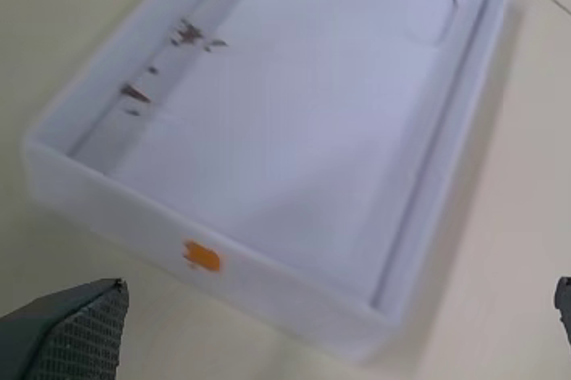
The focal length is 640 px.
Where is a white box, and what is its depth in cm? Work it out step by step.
Position in the image: (262, 132)
Edges: (145, 0), (455, 167)
Size in pixels = sqrt((455 - 145)^2 + (167 - 0)^2) = 352 px
Actual size: about 11.5 cm
Distance = focal length * actual size / size in pixels = 640 * 11.5 / 352 = 20.9 cm
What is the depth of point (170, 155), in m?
0.196
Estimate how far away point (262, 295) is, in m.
0.172
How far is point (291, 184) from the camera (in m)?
0.206
